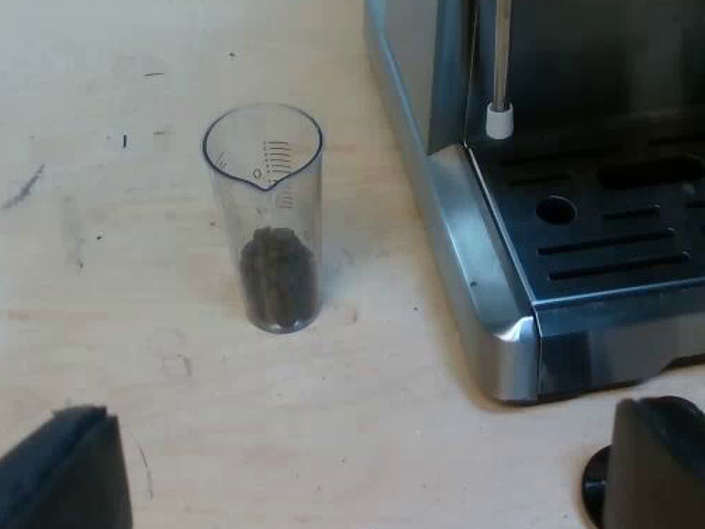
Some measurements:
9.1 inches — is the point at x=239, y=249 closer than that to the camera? No.
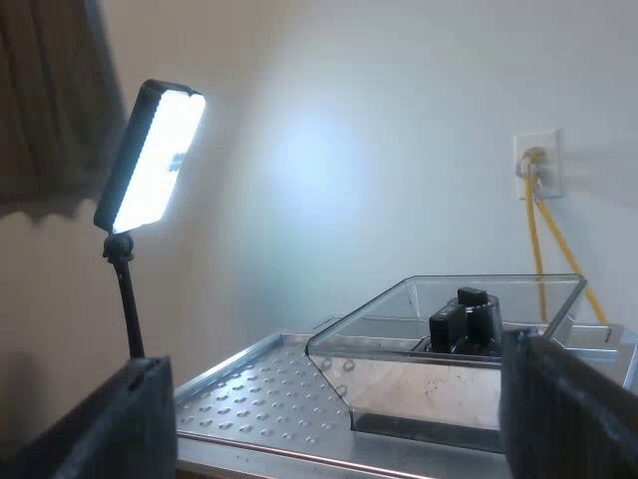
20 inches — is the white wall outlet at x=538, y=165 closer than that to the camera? No.
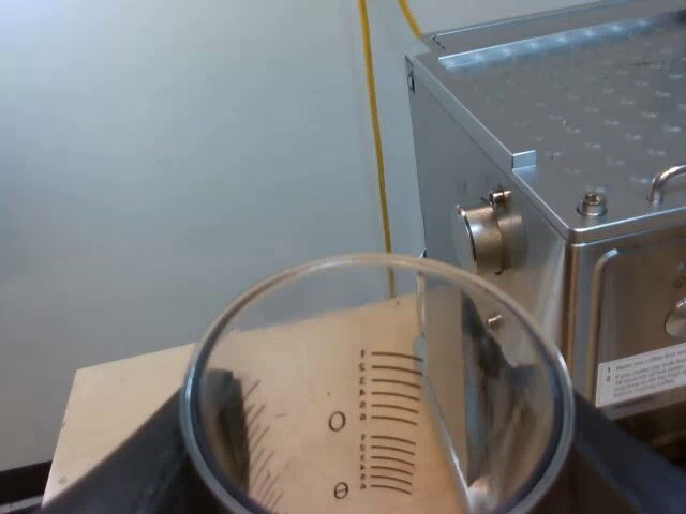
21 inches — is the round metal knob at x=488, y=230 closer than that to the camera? Yes.
